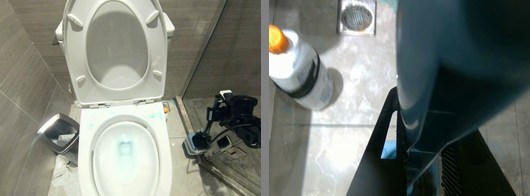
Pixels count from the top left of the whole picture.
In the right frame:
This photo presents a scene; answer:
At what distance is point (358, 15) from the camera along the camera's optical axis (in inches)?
23.75

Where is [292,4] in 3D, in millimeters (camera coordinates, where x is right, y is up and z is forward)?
(-273, 237, 580)

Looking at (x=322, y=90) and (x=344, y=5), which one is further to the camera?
(x=344, y=5)

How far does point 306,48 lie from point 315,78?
0.064 metres

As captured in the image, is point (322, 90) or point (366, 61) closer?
point (322, 90)

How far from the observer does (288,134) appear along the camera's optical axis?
1.681 ft

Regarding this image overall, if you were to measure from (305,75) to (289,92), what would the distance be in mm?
41

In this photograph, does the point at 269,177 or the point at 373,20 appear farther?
the point at 373,20

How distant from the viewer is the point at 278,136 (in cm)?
50.7

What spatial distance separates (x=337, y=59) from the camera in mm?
568

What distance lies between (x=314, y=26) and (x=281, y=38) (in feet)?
1.015

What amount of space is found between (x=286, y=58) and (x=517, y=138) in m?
0.535

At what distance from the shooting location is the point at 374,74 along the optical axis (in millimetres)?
583

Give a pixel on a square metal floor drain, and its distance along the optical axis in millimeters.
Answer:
(356,17), 601 millimeters

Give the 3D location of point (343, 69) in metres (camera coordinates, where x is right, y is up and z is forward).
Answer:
(-0.140, 0.072, 0.567)

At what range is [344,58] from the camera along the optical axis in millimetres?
573

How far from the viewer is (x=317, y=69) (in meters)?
0.403

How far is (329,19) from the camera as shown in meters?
0.585
